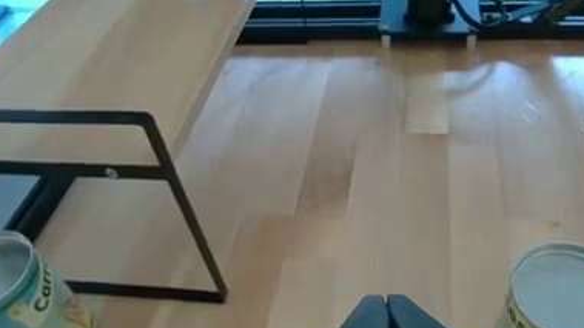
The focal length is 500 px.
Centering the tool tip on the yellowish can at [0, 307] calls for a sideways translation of 8.6 inches left.
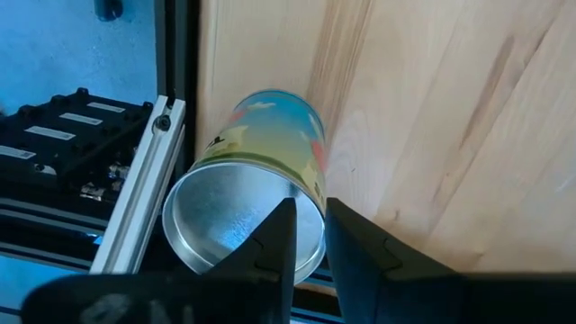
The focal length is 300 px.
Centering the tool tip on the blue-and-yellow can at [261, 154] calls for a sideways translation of 0.8 inches left.
